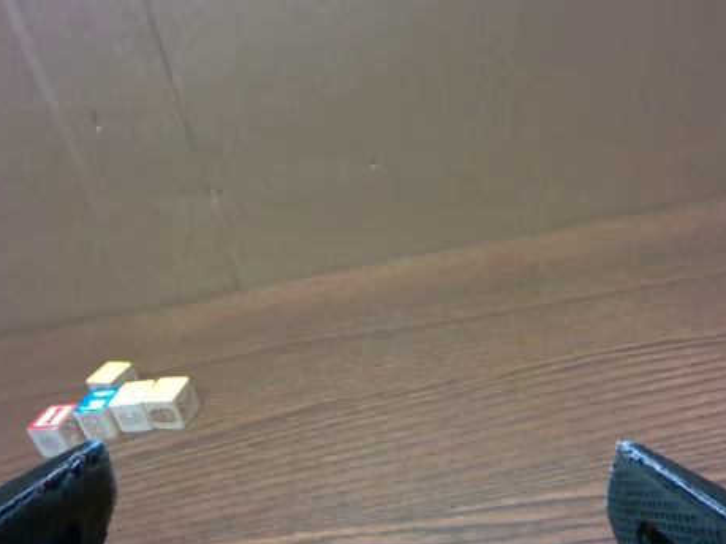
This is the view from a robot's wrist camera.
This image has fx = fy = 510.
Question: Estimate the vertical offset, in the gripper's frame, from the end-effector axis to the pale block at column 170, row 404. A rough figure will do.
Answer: You'd move 19 centimetres down.

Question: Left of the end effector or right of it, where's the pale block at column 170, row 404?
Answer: left

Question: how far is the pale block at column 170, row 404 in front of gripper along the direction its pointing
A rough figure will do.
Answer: 26 centimetres along the approach axis.

